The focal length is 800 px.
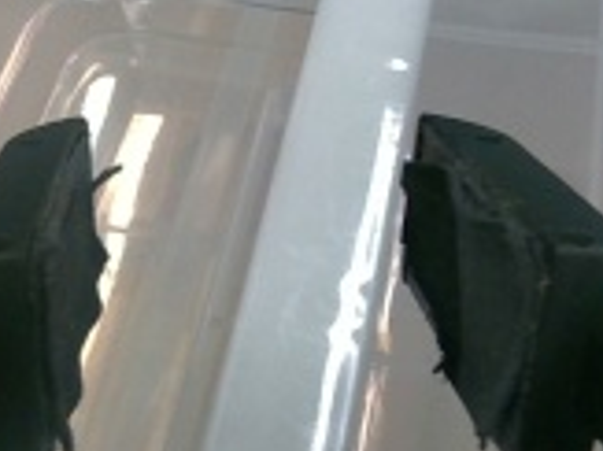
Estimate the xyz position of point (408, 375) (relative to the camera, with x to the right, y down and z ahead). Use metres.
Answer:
(0.037, 0.053, 0.292)

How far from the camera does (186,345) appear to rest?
29.6 cm

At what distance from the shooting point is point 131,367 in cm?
29.3

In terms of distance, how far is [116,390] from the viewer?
29.0 cm

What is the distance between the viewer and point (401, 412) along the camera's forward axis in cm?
28.7

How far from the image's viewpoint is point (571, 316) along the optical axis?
84 millimetres

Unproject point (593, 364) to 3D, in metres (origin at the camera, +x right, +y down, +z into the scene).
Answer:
(0.029, 0.014, 0.087)

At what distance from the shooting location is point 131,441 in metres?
0.281

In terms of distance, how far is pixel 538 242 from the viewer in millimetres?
84

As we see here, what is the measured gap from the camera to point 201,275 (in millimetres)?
308
